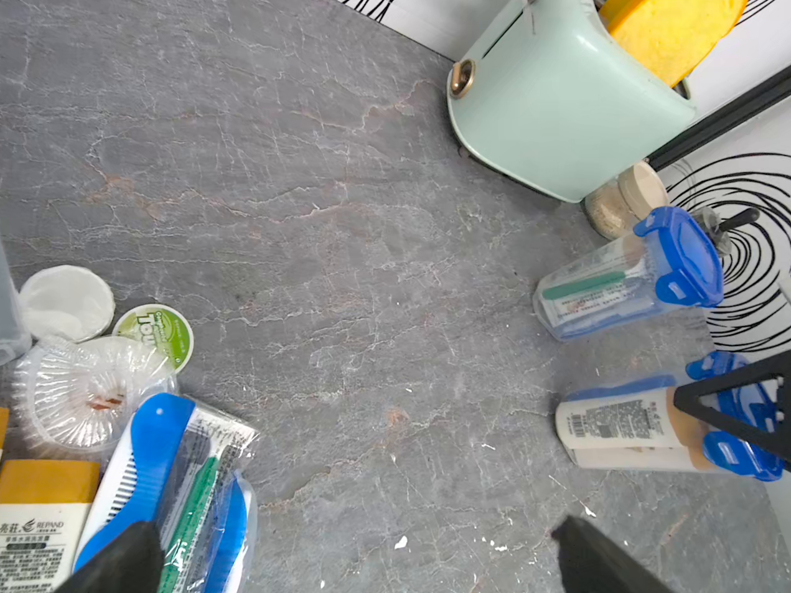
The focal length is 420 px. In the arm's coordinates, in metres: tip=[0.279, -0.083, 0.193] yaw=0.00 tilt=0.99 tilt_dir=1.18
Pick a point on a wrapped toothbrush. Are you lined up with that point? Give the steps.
Wrapped toothbrush: pixel (202, 496)
Going straight down, the gripper lands at: (203, 512)
Error right in the picture ≈ -0.002 m
Error up in the picture ≈ 0.007 m
Picture right, in the arm's axes = (cos(yaw), sin(yaw)) = (cos(0.00), sin(0.00)) = (1.000, 0.000)
Picture up, in the arm's axes = (-sin(yaw), cos(yaw)) = (0.000, 1.000)
Move = error right × picture right + error up × picture up = -0.002 × (1.000, 0.000) + 0.007 × (0.000, 1.000) = (-0.002, 0.007) m
Goal = tip + move = (0.279, -0.083) + (-0.002, 0.007) = (0.277, -0.076) m
Distance to move = √((-0.002)² + 0.007²) = 0.007 m
Lined up (within 0.02 m)? 0.007 < 0.02, so yes
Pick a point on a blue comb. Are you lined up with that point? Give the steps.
Blue comb: pixel (144, 452)
Going straight down, the gripper lands at: (203, 512)
Error right in the picture ≈ -0.034 m
Error up in the picture ≈ 0.028 m
Picture right, in the arm's axes = (cos(yaw), sin(yaw)) = (cos(0.00), sin(0.00)) = (1.000, 0.000)
Picture up, in the arm's axes = (-sin(yaw), cos(yaw)) = (0.000, 1.000)
Move = error right × picture right + error up × picture up = -0.034 × (1.000, 0.000) + 0.028 × (0.000, 1.000) = (-0.034, 0.028) m
Goal = tip + move = (0.279, -0.083) + (-0.034, 0.028) = (0.245, -0.055) m
Distance to move = √((-0.034)² + 0.028²) = 0.044 m
Lined up (within 0.02 m)? 0.044 ≥ 0.02, so no
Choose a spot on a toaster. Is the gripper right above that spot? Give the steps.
Toaster: pixel (558, 83)
Going straight down, the gripper lands at: (203, 512)
Error right in the picture ≈ 0.253 m
Error up in the picture ≈ 0.341 m
Picture right, in the arm's axes = (cos(yaw), sin(yaw)) = (cos(0.00), sin(0.00)) = (1.000, 0.000)
Picture up, in the arm's axes = (-sin(yaw), cos(yaw)) = (0.000, 1.000)
Move = error right × picture right + error up × picture up = 0.253 × (1.000, 0.000) + 0.341 × (0.000, 1.000) = (0.253, 0.341) m
Goal = tip + move = (0.279, -0.083) + (0.253, 0.341) = (0.532, 0.258) m
Distance to move = √(0.253² + 0.341²) = 0.425 m
Lined up (within 0.02 m)? 0.425 ≥ 0.02, so no
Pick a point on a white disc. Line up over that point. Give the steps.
White disc: pixel (66, 302)
Going straight down, the gripper lands at: (203, 512)
Error right in the picture ≈ -0.088 m
Error up in the picture ≈ 0.103 m
Picture right, in the arm's axes = (cos(yaw), sin(yaw)) = (cos(0.00), sin(0.00)) = (1.000, 0.000)
Picture up, in the arm's axes = (-sin(yaw), cos(yaw)) = (0.000, 1.000)
Move = error right × picture right + error up × picture up = -0.088 × (1.000, 0.000) + 0.103 × (0.000, 1.000) = (-0.088, 0.103) m
Goal = tip + move = (0.279, -0.083) + (-0.088, 0.103) = (0.191, 0.020) m
Distance to move = √((-0.088)² + 0.103²) = 0.135 m
Lined up before the move (within 0.02 m)? 0.135 ≥ 0.02, so no
